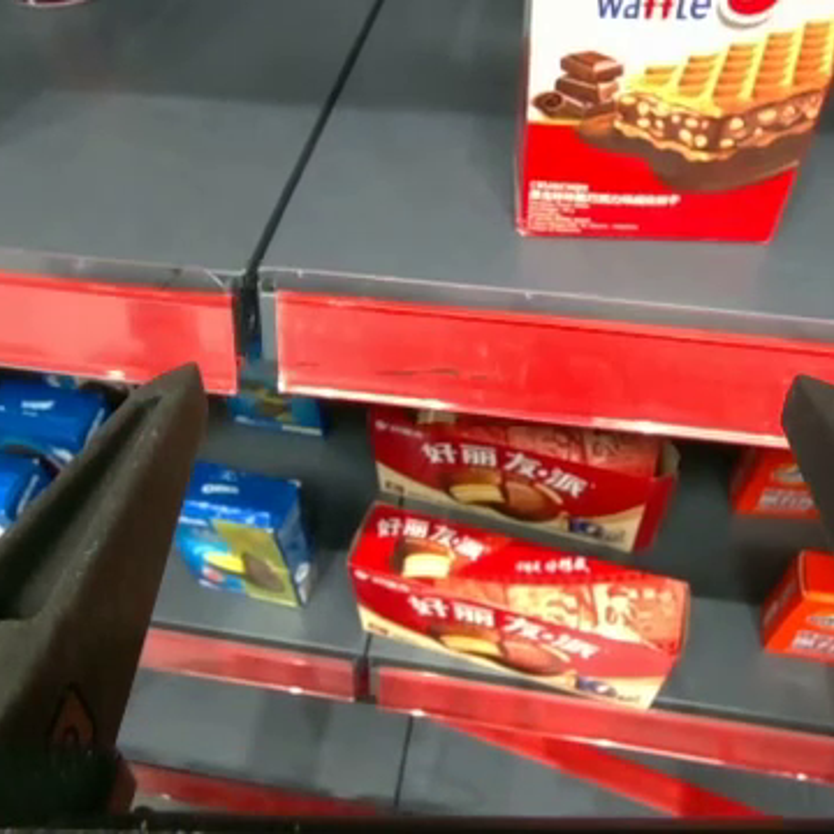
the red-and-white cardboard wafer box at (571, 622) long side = 233 mm
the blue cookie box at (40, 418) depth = 613 mm
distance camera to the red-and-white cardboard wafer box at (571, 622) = 510 mm
